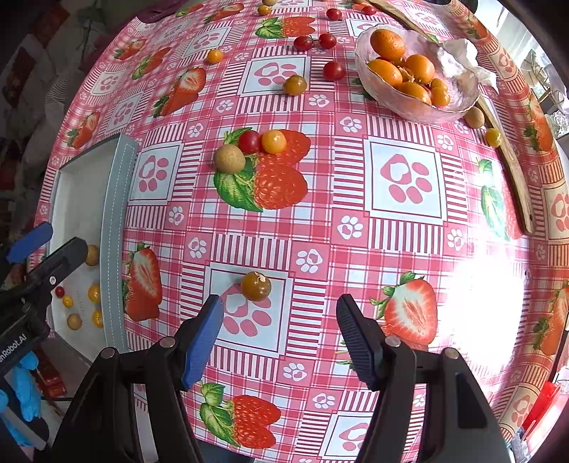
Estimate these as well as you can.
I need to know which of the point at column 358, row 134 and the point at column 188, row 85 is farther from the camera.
The point at column 188, row 85 is further away.

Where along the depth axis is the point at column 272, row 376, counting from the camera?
Somewhere near 16.4 cm.

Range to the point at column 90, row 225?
I'd estimate 22.0 cm.

